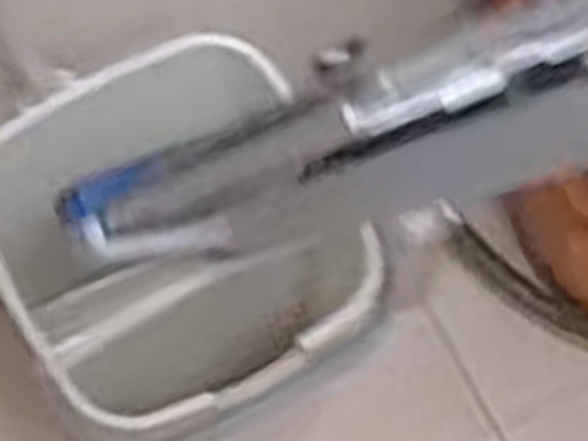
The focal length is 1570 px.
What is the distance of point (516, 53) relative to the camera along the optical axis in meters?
0.460

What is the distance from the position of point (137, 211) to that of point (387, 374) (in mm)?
531

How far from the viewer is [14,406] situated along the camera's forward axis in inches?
49.37

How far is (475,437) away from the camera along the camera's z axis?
51.29 inches

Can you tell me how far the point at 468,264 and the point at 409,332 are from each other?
0.075 metres

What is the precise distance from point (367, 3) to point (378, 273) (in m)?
0.231

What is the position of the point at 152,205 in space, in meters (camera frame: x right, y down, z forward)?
(-0.073, -0.008, 0.805)

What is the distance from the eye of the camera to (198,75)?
38.85 inches

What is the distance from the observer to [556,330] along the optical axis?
1324mm

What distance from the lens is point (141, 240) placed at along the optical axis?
2.672 ft

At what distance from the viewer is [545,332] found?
1.324m

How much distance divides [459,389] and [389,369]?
6.1cm

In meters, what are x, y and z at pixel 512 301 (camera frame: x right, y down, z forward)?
(0.183, 0.068, 1.318)

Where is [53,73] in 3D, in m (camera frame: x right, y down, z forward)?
(-0.156, -0.096, 1.019)

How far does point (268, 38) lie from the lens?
1.092 m

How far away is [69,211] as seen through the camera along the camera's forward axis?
810 mm

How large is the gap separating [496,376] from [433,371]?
0.055 meters
